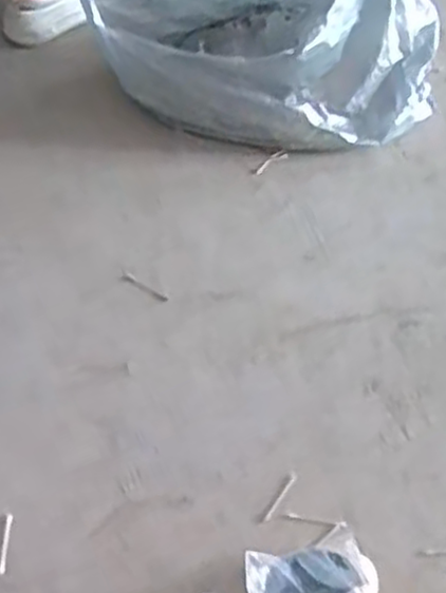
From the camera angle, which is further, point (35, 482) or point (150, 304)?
point (150, 304)

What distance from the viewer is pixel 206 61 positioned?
1175mm

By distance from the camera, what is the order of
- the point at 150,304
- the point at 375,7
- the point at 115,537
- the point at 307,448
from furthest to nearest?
the point at 375,7, the point at 150,304, the point at 307,448, the point at 115,537

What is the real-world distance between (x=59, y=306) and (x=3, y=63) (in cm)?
55.8

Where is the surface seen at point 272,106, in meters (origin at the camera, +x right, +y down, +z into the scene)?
(0.076, -0.298, 1.226)

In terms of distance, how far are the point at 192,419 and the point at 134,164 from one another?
467mm

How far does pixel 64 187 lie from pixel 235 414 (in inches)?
18.53

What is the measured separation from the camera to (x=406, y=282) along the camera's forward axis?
115.4 cm

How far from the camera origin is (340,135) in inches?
50.37

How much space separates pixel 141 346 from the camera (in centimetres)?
105.4

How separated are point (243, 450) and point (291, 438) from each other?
0.07 meters

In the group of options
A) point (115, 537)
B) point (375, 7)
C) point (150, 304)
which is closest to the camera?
point (115, 537)

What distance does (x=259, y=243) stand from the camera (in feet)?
3.82

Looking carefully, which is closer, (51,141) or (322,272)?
(322,272)

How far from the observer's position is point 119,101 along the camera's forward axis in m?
1.31

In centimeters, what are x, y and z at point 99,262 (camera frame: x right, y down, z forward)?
(-18.3, -5.1, 112.7)

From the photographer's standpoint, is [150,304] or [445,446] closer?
[445,446]

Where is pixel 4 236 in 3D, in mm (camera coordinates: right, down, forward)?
(-327, -89, 1133)

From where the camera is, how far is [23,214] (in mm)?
1164

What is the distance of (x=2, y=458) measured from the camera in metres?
0.94

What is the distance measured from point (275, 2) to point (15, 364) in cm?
74.4

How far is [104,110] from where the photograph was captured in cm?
131.8

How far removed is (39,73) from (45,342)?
0.58 meters
